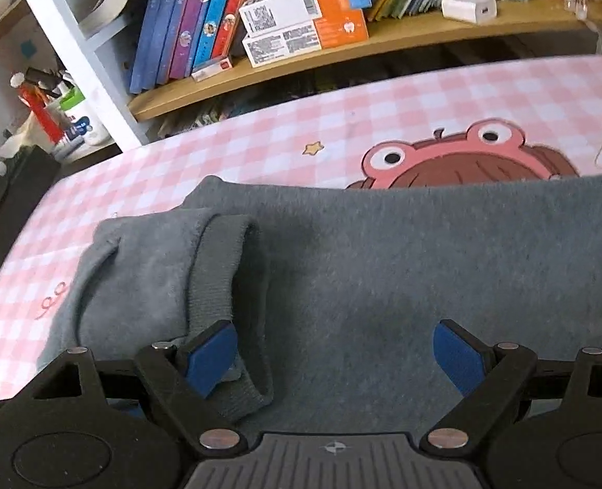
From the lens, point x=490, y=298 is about nineteen centimetres away.
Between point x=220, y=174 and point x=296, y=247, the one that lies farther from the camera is point x=220, y=174.
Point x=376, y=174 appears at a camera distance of thirty centimetres.
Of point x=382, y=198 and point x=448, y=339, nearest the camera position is point x=448, y=339.
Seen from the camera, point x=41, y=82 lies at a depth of sixty-one centimetres.
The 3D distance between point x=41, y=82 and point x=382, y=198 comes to seventy-five centimetres.
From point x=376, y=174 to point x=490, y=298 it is fifteen centimetres.
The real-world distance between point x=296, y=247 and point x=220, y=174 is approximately sixteen centimetres.
